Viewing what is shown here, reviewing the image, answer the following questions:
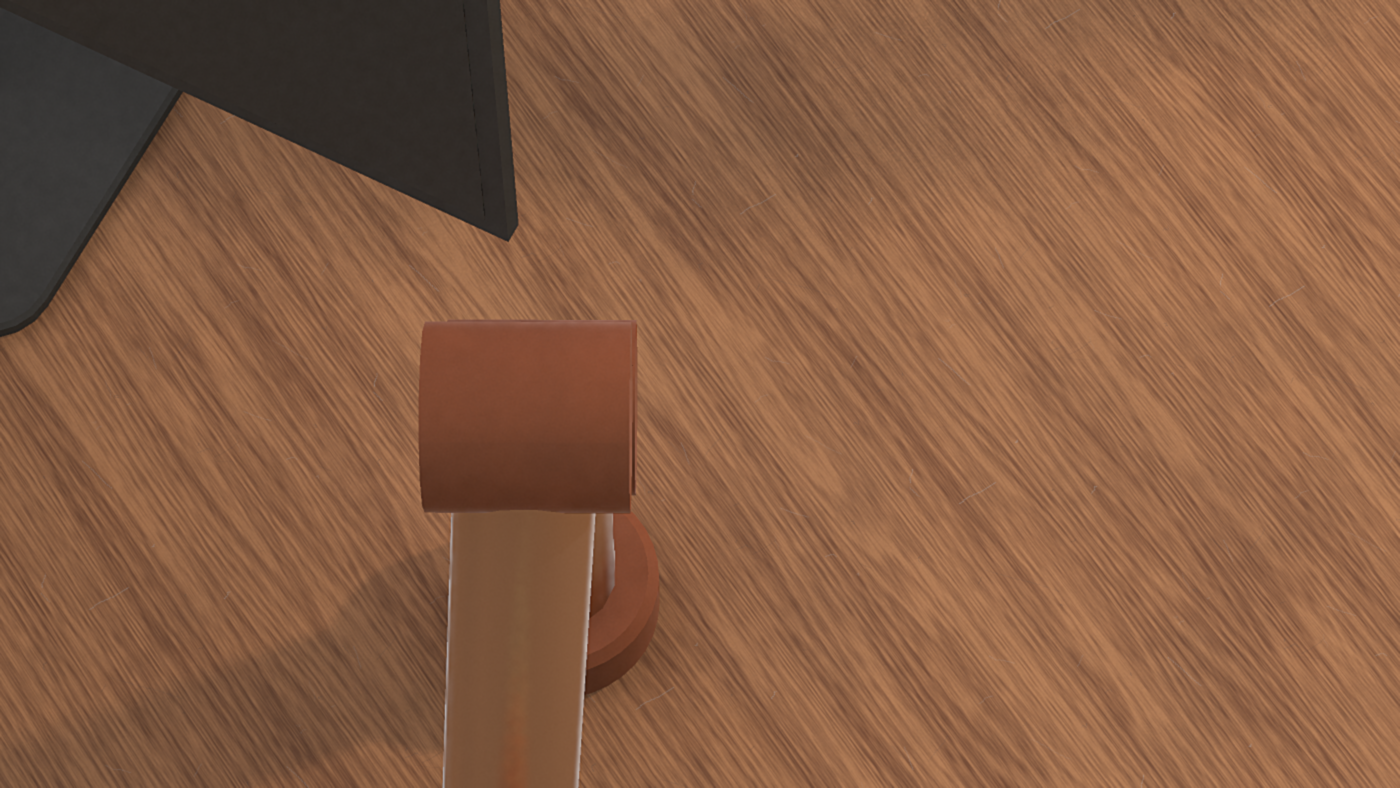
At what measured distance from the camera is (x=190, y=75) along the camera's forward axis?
4.980 ft

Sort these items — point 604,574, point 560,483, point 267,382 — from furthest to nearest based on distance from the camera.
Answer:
point 267,382 → point 604,574 → point 560,483

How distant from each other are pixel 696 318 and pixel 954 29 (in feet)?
0.55

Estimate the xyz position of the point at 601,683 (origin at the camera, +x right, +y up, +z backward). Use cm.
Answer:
(-3.7, -10.9, -156.8)

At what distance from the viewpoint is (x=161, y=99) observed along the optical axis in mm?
1668

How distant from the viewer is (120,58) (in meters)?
1.54

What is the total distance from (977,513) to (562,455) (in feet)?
1.21

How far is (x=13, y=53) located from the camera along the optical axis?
1676mm

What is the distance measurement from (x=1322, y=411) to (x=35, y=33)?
1.761 feet

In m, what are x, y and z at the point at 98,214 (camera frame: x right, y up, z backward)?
(-0.238, 0.071, -1.649)

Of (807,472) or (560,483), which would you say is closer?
(560,483)

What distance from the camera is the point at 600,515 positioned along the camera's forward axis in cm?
147.3

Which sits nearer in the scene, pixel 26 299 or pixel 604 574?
pixel 604 574

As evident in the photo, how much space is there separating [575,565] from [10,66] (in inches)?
18.31

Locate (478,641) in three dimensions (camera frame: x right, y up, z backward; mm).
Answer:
(-71, -79, -1336)

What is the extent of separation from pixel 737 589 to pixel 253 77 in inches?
10.89

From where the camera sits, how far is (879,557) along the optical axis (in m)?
1.60

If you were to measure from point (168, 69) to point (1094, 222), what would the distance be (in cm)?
38.0

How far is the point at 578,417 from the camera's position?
1.27 meters

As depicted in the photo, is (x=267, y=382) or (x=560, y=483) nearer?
(x=560, y=483)

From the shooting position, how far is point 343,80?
4.776ft

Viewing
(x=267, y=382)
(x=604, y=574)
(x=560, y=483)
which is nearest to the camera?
(x=560, y=483)

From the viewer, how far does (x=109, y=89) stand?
1669 millimetres
